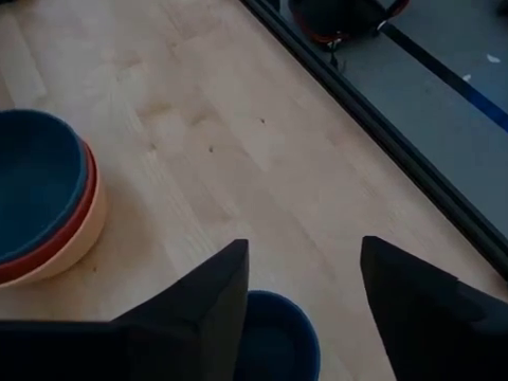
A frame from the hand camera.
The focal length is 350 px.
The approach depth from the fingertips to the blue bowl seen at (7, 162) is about 0.220 m.
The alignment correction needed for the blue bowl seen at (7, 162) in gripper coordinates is 0.263 m to the left and 0.032 m down.
